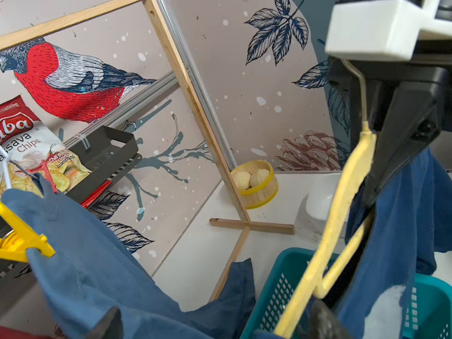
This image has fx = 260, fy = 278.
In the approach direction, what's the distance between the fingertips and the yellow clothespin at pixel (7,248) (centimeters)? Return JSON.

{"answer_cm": 6.2}

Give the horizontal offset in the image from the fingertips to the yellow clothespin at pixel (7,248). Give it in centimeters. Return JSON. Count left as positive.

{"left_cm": 12.7}

